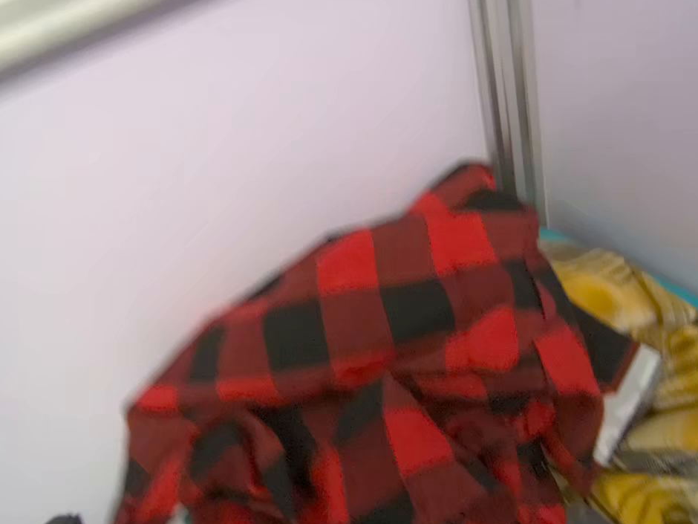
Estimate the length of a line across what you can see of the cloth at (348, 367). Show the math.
True size ≈ 26.8 cm
Opposite edges: (176, 356), (597, 383)
Apparent size = √((597 - 176)² + (383 - 356)²) = 422 px
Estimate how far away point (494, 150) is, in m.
0.45
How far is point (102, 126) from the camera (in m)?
0.33
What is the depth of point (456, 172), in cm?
42.8
